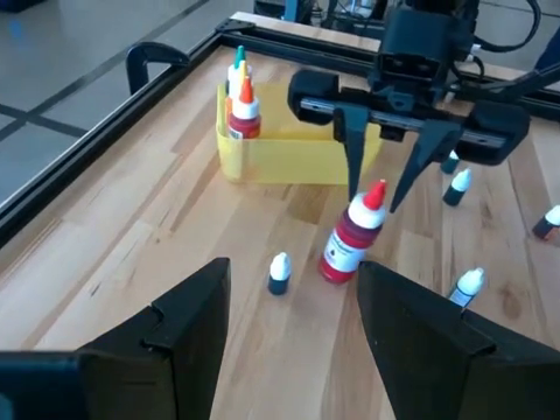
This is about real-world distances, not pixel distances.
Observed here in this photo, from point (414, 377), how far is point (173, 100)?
560 millimetres

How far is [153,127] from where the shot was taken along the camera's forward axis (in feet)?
1.68

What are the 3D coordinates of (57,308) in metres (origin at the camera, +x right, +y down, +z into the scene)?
(-0.190, 0.084, 0.313)

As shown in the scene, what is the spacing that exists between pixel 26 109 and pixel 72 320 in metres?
2.11

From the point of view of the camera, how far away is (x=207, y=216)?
0.41m

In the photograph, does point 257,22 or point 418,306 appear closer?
point 418,306

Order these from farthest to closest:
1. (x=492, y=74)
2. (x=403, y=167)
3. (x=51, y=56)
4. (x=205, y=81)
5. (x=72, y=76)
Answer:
(x=51, y=56), (x=72, y=76), (x=492, y=74), (x=205, y=81), (x=403, y=167)

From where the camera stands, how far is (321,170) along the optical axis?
17.64 inches

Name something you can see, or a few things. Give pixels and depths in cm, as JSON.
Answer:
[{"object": "yellow tray", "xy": [287, 158], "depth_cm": 42.6}]

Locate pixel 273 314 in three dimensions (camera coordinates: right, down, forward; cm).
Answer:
(-0.6, 9.3, 33.5)

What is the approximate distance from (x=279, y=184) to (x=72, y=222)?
0.23 metres

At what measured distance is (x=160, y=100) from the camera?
561 mm

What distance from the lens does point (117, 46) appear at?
2568 millimetres

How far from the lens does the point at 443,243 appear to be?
16.45 inches

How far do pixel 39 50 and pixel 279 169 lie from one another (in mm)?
2720

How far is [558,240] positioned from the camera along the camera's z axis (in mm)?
440

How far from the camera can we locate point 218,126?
42.0cm

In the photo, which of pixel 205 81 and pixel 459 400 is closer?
pixel 459 400
